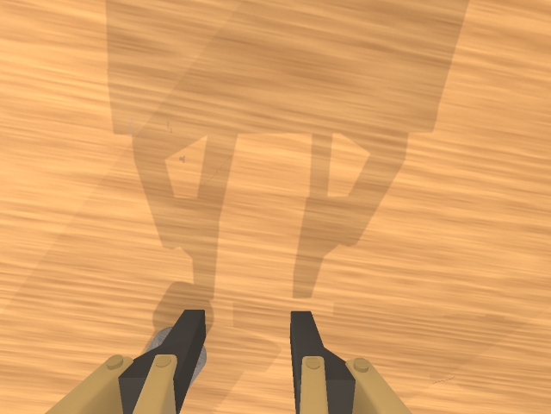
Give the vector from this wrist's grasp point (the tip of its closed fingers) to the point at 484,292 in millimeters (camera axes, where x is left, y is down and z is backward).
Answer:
(-111, -10, -13)

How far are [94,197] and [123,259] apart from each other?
0.095ft

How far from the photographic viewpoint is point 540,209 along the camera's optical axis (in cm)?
12.3

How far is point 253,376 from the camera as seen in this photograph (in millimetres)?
141

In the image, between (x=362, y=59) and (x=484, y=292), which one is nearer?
(x=362, y=59)

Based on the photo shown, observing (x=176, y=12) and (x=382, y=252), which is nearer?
(x=176, y=12)

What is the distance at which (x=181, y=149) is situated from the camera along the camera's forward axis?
11.3 cm

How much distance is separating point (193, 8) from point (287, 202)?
3.15 inches

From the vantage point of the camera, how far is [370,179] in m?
0.118

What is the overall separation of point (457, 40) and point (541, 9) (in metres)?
0.032

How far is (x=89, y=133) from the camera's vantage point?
0.111m

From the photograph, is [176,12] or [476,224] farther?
[476,224]

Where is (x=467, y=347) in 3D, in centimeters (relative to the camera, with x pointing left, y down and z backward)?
(-9.6, 7.0, -14.0)

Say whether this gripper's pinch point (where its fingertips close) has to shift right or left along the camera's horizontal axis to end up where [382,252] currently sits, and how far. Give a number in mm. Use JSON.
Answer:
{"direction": "right", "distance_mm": 60}

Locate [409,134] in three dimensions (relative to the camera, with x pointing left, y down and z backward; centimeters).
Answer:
(-5.5, -3.0, -11.4)

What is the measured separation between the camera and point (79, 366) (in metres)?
0.137

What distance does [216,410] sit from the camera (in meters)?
0.145

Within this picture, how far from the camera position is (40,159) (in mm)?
113

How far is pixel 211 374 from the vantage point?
0.140 metres

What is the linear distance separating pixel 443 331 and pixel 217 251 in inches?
4.59

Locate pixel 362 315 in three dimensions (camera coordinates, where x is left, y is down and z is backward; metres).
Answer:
(-0.041, 0.052, -0.134)

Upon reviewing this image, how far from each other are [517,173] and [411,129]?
51mm

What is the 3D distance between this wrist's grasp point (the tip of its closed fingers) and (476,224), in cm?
11.0

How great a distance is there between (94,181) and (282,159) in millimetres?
78
